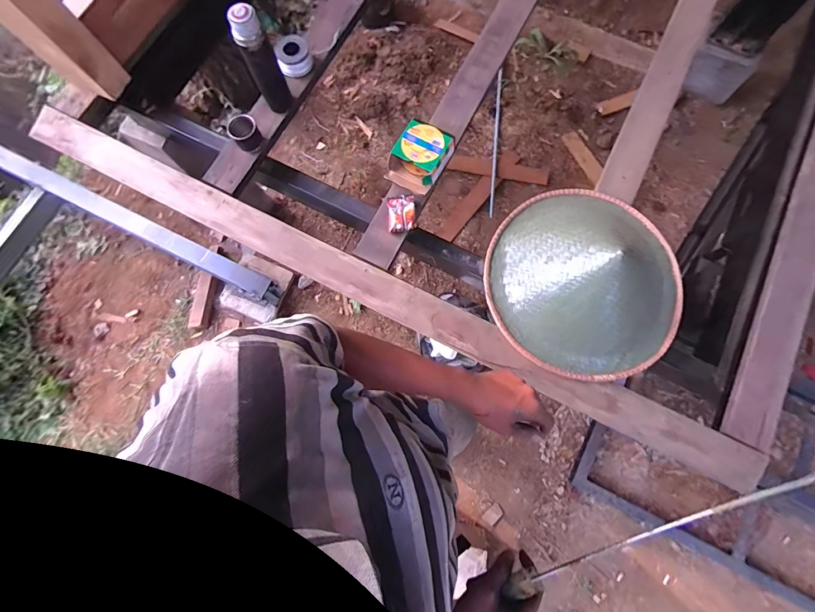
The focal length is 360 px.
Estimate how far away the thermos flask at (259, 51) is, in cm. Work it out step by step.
Endpoints: (234, 4), (284, 113)
True size ≈ 26.6 cm
Apparent size = √((284 − 234)² + (113 − 4)²) = 120 px
Distance from the camera = focal length × true size ÷ apparent size = 360 × 26.6 ÷ 120 = 79.8 cm
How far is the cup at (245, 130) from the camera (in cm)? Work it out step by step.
Endpoints: (231, 118), (260, 146)
True size ≈ 9.6 cm
Apparent size = √((260 − 231)² + (146 − 118)²) = 40 px
Distance from the camera = focal length × true size ÷ apparent size = 360 × 9.6 ÷ 40 = 86.4 cm
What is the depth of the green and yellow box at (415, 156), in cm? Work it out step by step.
Endpoints: (435, 126), (402, 187)
True size ≈ 16.1 cm
Apparent size = √((435 − 402)² + (187 − 126)²) = 69 px
Distance from the camera = focal length × true size ÷ apparent size = 360 × 16.1 ÷ 69 = 84.0 cm
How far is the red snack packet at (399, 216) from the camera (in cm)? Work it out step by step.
Endpoints: (401, 194), (401, 232)
True size ≈ 8.8 cm
Apparent size = 232 − 194 = 38 px
Distance from the camera = focal length × true size ÷ apparent size = 360 × 8.8 ÷ 38 = 83.4 cm
